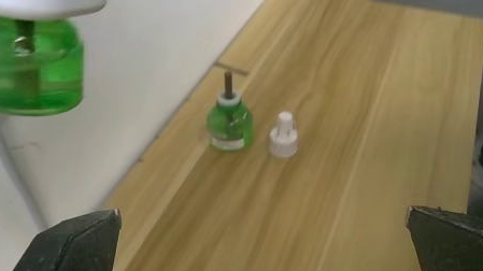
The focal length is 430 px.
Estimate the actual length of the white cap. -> 4.4 centimetres
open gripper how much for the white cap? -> 2.7 centimetres
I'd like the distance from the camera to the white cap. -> 40.6 centimetres
